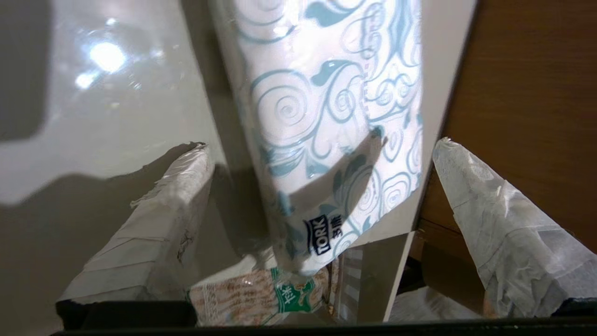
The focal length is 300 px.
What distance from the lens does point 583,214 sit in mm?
194

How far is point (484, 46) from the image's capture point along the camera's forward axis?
0.252 meters

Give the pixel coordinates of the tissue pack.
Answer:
(336, 121)

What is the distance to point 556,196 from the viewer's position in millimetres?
208

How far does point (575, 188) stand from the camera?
19.9cm

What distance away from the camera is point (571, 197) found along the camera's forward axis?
200mm
